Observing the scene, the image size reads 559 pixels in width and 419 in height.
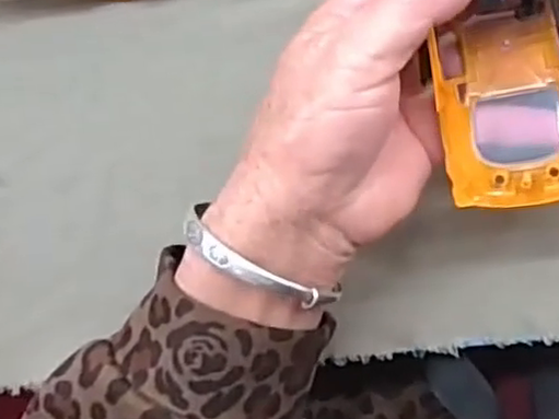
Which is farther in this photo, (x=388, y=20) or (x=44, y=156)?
(x=44, y=156)

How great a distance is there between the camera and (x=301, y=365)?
285 mm

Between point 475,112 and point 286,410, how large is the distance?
0.13 metres

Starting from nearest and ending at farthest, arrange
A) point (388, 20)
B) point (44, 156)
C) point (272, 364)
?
point (388, 20) → point (272, 364) → point (44, 156)

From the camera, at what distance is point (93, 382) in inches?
11.17

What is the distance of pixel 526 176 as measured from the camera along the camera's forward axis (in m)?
0.27

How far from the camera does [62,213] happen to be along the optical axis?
1.244 feet

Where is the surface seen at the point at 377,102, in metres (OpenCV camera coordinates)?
(0.031, -0.034, 0.232)

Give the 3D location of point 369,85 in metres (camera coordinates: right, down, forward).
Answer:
(0.028, -0.039, 0.229)

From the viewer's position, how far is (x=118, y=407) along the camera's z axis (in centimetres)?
27.5

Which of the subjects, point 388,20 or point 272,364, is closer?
point 388,20

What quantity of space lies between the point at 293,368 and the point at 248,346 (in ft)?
0.08

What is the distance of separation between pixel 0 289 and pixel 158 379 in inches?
5.92

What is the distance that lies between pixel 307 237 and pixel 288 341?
4.3 centimetres

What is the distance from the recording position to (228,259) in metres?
0.26

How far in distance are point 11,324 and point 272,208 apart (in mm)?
200

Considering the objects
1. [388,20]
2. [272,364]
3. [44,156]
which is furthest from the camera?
[44,156]

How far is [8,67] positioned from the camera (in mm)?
367

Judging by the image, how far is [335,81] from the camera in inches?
9.07

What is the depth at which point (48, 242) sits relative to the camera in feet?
1.26

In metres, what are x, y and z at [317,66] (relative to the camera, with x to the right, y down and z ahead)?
(0.012, -0.046, 0.235)

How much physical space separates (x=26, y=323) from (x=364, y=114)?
9.19 inches
